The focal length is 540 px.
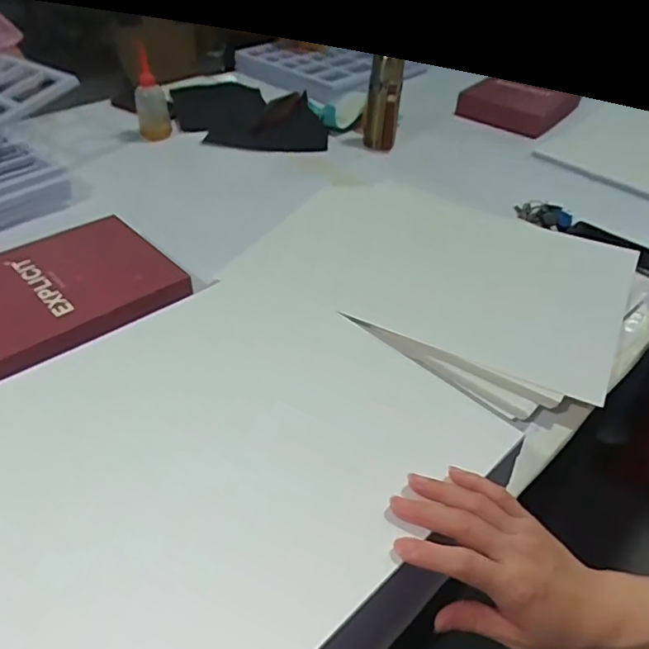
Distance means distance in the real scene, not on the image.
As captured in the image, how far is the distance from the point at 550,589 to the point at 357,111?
3.188 feet

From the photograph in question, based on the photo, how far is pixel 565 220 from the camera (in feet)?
3.16

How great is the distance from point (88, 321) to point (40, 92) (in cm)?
56.2

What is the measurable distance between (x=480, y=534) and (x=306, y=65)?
123.3cm

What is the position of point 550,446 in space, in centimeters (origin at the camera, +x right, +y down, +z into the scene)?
(24.3, 13.1, 58.3)

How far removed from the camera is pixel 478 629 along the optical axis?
0.37 m

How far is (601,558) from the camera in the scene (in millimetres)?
1427

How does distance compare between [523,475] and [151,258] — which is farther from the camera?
[151,258]

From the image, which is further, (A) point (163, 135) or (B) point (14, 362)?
(A) point (163, 135)

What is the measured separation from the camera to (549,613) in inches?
13.77

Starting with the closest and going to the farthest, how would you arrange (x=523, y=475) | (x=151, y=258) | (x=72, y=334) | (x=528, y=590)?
1. (x=528, y=590)
2. (x=523, y=475)
3. (x=72, y=334)
4. (x=151, y=258)

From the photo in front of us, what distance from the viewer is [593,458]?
1333 mm

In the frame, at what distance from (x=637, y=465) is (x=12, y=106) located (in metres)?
1.53

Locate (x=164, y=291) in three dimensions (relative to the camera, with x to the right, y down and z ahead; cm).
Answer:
(-19.8, -4.1, 67.2)

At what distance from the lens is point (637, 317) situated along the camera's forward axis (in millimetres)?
764

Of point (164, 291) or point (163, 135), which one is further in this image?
point (163, 135)

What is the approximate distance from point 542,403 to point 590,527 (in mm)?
1020

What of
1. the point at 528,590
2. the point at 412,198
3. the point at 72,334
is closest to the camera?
the point at 528,590

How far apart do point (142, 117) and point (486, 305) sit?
30.92 inches

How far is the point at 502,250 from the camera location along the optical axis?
81.9cm

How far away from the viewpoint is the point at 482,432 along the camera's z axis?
0.56 metres

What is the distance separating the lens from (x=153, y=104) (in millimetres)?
1077

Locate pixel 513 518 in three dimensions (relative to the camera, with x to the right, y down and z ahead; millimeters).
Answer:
(136, 139, 390)
